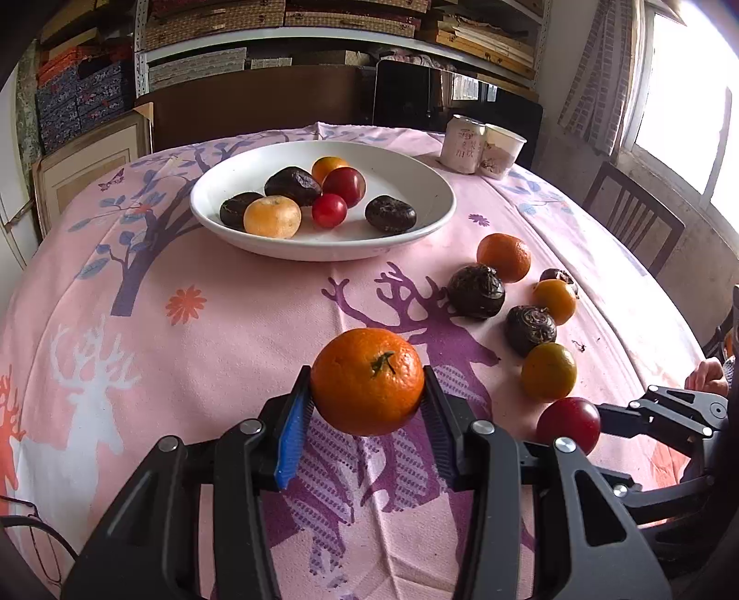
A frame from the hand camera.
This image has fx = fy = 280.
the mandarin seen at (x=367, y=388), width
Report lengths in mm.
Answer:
42 mm.
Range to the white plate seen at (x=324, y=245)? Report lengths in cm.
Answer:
16.6 cm.
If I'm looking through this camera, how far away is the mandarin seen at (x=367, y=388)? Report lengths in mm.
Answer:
93 mm.
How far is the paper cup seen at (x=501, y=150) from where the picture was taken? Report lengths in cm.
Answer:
36.7 cm.
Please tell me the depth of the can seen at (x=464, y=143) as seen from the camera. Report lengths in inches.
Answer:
14.4 in.
